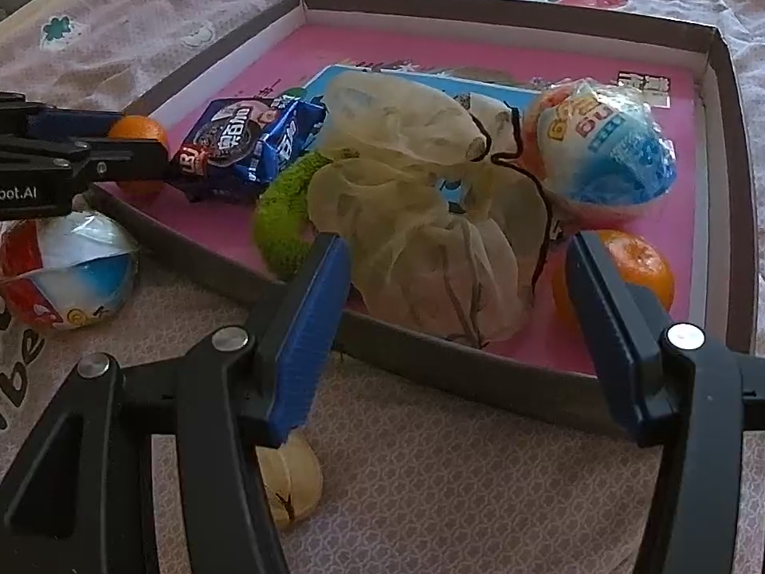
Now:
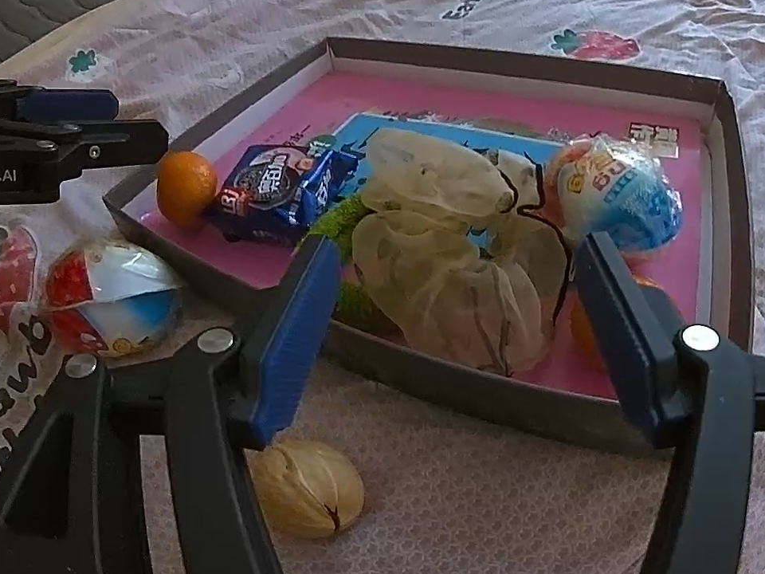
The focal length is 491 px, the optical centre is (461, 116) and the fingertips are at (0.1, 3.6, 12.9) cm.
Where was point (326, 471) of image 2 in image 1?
[279, 456]
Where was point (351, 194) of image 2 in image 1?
[316, 147]
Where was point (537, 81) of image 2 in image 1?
[520, 29]
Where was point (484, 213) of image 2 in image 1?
[454, 161]
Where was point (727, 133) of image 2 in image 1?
[722, 88]
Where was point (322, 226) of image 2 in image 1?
[282, 182]
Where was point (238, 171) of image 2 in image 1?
[199, 127]
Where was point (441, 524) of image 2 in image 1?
[409, 516]
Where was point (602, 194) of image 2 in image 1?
[586, 141]
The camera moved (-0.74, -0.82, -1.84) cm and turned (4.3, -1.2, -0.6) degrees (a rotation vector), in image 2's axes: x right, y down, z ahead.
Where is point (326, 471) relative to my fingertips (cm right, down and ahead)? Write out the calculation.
Same point in image 1: (279, 456)
Lens distortion: too large to triangulate
Depth by eye ~ 11.0 cm
Right of the camera ~ -3.9 cm
Down from the camera ~ 10.2 cm
From the fingertips = (right, down, depth) - fingertips = (-3.9, 10.2, 11.0) - (0.1, 3.6, 12.9) = (-4.0, 6.6, -1.9) cm
Would closing now pinch that exact spot? no
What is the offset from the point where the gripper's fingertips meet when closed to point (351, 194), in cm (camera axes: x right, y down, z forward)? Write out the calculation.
Same point in image 1: (316, 147)
Lens distortion: too large to triangulate
Depth by eye ~ 22.3 cm
Right of the camera = (x - centre x) * depth / focal length = (351 - 461) * 22.3 / 491 = -5.0 cm
Down from the camera = (y - centre y) * depth / focal length = (194 - 116) * 22.3 / 491 = 3.5 cm
From the fingertips = (right, down, depth) - fingertips = (-5.0, 3.5, 22.3) - (0.1, 3.6, 12.9) = (-5.1, -0.1, 9.4) cm
Would closing now pinch that exact spot? no
